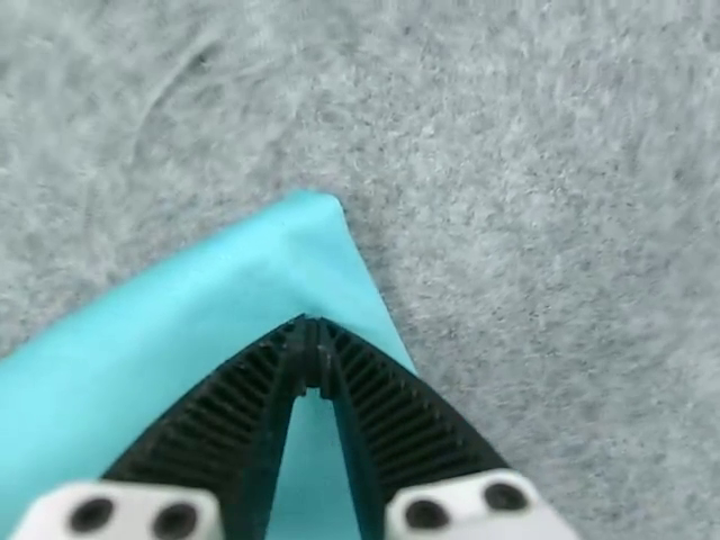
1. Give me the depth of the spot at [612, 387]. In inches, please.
About 6 inches.
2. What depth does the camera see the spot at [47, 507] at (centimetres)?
About 7 centimetres.
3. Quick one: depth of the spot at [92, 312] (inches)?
About 5 inches.
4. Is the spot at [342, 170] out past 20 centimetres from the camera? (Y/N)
N.
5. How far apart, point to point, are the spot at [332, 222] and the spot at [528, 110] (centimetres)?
About 6 centimetres.
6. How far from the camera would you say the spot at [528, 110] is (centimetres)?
About 13 centimetres.
